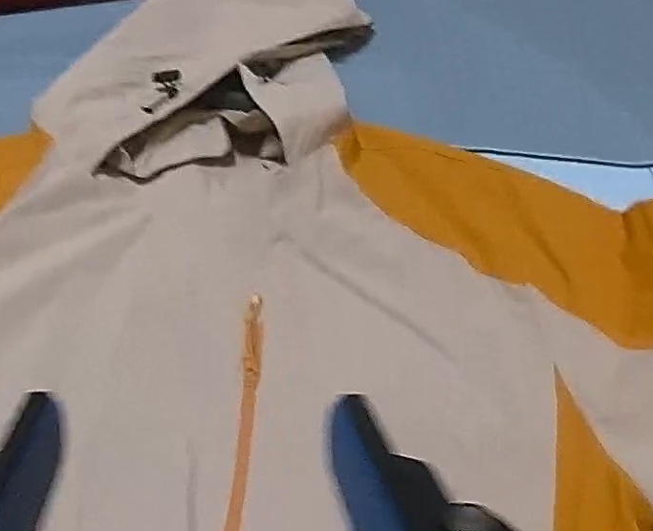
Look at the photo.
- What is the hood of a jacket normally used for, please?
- Covering the head from weather
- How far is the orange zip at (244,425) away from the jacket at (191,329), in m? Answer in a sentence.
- The segment joining the orange zip at (244,425) and the jacket at (191,329) has a length of 0.066 m.
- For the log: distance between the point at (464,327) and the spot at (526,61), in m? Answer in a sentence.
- The distance from the point at (464,327) to the spot at (526,61) is 0.340 m.
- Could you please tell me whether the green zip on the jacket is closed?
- The zip is orange, not green.
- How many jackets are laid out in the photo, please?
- There is one jacket.
